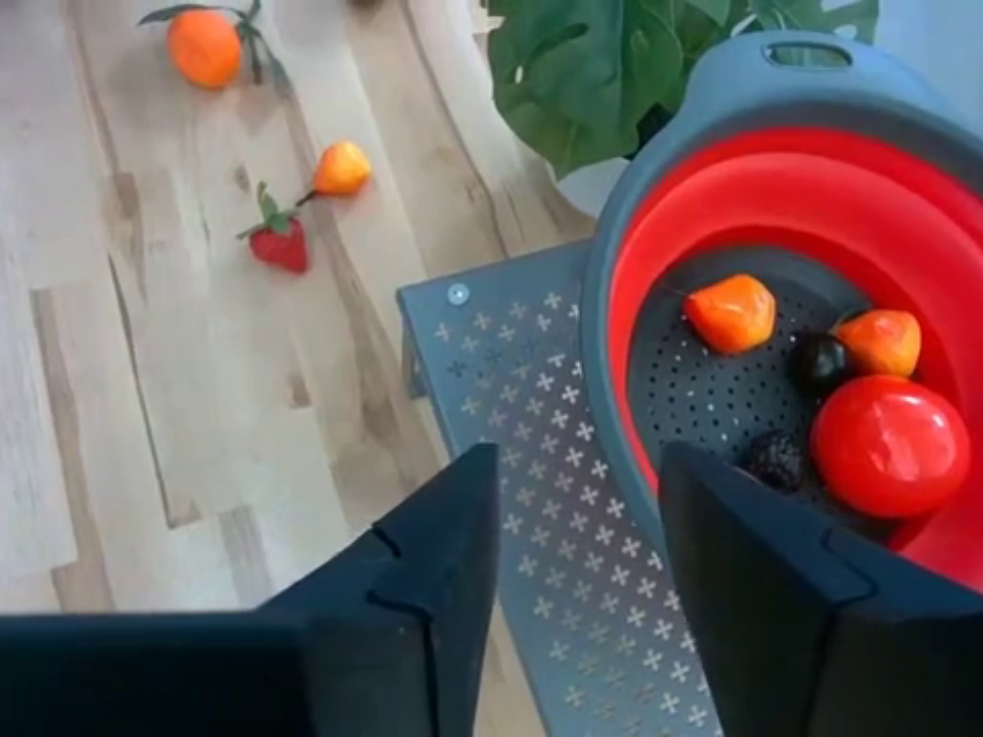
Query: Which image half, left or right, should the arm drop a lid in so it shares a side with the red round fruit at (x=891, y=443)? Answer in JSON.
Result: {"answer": "right"}
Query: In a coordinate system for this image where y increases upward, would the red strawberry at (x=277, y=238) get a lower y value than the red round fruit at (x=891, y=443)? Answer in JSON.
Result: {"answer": "no"}
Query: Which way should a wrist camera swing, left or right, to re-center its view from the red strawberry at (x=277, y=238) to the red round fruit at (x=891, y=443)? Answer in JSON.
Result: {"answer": "right"}
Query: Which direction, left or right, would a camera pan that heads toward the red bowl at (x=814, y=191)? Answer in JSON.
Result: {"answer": "right"}
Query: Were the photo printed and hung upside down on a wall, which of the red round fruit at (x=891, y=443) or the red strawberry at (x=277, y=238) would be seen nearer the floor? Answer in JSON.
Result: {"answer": "the red strawberry"}
